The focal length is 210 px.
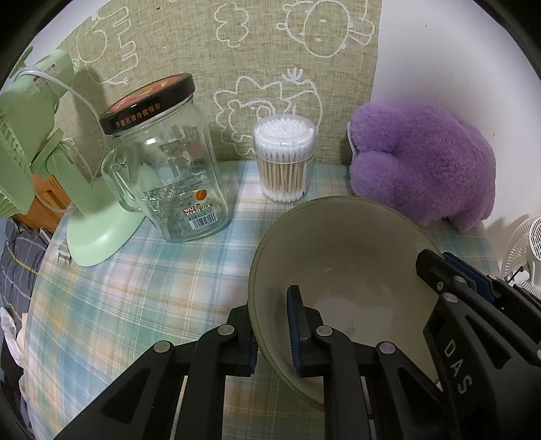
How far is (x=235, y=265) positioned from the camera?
7.06 inches

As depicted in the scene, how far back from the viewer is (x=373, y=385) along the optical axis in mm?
55

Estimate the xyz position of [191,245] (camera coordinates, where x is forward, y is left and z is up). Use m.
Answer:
(0.192, 0.079, -0.009)

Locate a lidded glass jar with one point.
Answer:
[165, 162]

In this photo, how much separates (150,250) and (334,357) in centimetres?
20.0

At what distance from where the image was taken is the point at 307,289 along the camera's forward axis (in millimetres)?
138

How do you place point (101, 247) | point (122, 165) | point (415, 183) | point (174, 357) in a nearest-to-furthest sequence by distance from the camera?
1. point (174, 357)
2. point (122, 165)
3. point (415, 183)
4. point (101, 247)

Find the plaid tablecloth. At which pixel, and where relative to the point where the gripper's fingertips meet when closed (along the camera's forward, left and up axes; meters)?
(141, 287), offset (0.038, 0.126, -0.015)

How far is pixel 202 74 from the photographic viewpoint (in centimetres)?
16.8

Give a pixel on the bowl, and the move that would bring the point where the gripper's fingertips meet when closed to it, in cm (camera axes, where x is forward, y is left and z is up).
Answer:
(341, 257), offset (1.4, -5.0, 1.9)

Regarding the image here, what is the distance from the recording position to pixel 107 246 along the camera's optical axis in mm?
187

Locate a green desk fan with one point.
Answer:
(51, 162)

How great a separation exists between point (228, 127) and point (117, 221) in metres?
0.177

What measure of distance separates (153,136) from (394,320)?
0.207 meters

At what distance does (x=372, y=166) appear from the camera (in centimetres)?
17.3

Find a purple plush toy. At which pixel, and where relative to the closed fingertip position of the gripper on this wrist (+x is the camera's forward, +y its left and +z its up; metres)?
[423,162], offset (0.020, -0.143, 0.105)

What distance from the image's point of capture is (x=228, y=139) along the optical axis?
0.244m

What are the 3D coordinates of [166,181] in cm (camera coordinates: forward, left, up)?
(12.8, 7.4, 3.8)

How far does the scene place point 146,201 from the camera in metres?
0.139

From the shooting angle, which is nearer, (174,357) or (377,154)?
(174,357)

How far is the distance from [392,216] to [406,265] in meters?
0.037

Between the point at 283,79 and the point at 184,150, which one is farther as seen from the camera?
the point at 283,79
